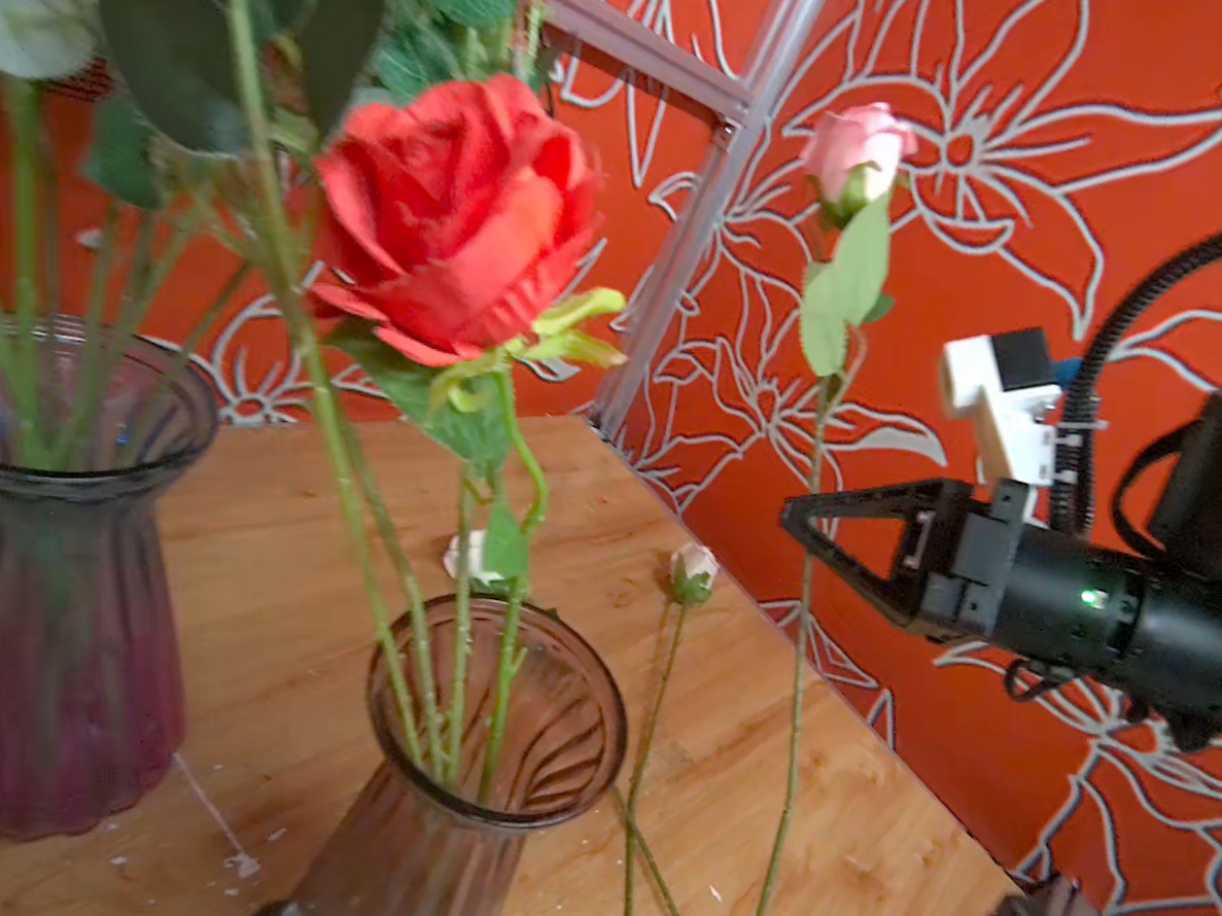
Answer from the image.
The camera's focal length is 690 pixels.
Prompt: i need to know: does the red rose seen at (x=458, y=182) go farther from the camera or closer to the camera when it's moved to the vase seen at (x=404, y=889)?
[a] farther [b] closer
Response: a

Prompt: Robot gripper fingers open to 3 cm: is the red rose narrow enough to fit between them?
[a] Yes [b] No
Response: b

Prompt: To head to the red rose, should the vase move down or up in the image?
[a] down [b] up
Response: b

